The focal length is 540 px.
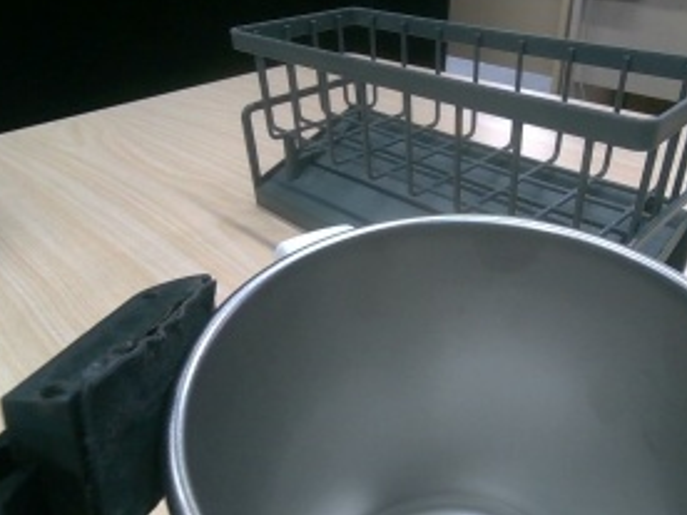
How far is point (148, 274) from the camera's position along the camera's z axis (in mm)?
295

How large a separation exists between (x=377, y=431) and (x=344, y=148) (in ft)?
0.84

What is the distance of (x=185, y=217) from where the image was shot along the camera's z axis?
0.34 m

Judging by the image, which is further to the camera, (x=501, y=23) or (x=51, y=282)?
(x=501, y=23)

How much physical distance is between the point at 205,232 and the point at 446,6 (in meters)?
1.45

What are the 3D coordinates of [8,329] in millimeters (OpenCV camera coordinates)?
(-151, 33, 266)

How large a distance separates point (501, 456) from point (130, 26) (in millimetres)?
1029

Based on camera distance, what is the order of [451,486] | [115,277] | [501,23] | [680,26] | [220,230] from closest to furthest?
1. [451,486]
2. [115,277]
3. [220,230]
4. [680,26]
5. [501,23]

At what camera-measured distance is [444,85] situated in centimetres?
19.4

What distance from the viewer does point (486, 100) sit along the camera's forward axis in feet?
0.60

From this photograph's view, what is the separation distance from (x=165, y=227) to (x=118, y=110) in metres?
0.25

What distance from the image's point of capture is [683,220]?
0.22 metres

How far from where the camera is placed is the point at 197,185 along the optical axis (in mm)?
383

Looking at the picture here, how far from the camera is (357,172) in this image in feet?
1.04

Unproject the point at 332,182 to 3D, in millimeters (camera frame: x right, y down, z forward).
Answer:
(-6, -44, 319)

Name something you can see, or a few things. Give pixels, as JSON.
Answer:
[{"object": "cup", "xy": [481, 384]}, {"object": "basket", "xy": [481, 65]}]

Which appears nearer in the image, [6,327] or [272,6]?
[6,327]

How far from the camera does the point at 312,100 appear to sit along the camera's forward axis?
53.5 cm
